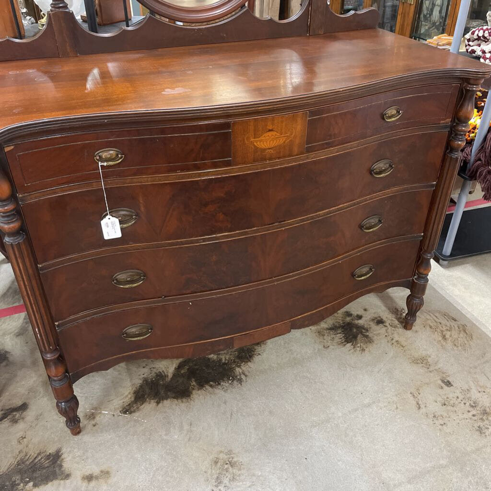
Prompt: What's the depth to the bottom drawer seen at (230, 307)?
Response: 77.5 in

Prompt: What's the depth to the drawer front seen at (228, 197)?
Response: 70.0 in

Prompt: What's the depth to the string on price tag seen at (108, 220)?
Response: 67.3 in

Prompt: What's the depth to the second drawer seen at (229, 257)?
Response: 73.9 in

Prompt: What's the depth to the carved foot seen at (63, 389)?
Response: 74.5 in

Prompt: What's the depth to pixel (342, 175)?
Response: 74.5 in

